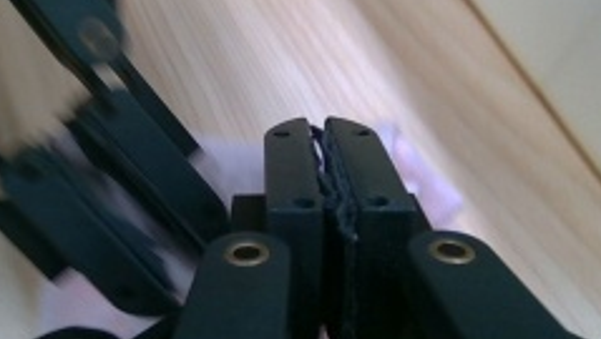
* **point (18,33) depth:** 16.3 centimetres.
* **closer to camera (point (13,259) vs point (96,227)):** Point (96,227).
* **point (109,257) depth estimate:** 9.5 centimetres.
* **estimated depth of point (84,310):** 12.9 centimetres.
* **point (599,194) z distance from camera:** 16.3 centimetres.
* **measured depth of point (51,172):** 8.8 centimetres.
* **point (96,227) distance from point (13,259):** 5.6 centimetres.
